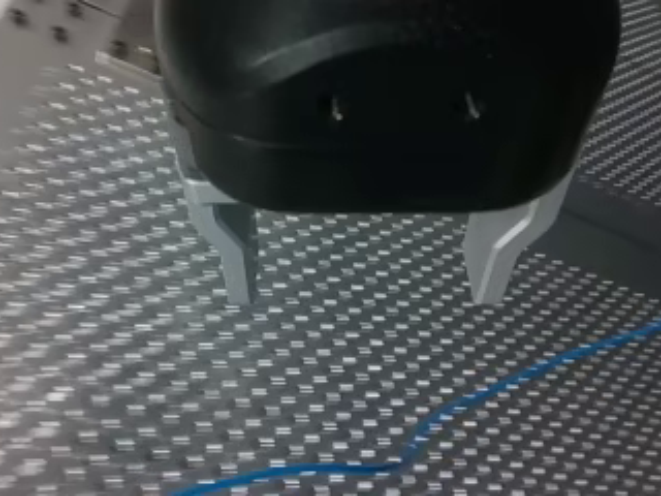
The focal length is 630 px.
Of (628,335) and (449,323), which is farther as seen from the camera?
(628,335)

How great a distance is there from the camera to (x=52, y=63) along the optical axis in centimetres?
44.7

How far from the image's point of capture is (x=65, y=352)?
0.350 metres

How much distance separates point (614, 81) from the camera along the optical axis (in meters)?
0.810

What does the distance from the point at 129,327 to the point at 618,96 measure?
26.72 inches

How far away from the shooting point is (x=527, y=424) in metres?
0.474

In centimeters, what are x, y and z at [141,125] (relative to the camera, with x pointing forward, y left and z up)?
(45.4, 13.6, 8.9)

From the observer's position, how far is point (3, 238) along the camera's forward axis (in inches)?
14.46

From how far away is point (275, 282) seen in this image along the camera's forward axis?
0.437m

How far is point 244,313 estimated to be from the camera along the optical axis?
41.4 centimetres

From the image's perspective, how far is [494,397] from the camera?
1.551ft

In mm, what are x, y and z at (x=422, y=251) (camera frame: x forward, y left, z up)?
(515, -75, -3)

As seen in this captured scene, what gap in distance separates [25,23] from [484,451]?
449 millimetres

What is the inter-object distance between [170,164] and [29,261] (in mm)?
123

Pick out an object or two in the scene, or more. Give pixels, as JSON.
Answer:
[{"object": "blue cable", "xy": [511, 381]}]

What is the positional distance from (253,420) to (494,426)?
18.7 cm

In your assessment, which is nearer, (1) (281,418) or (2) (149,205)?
(1) (281,418)

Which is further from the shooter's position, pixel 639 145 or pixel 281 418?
pixel 639 145
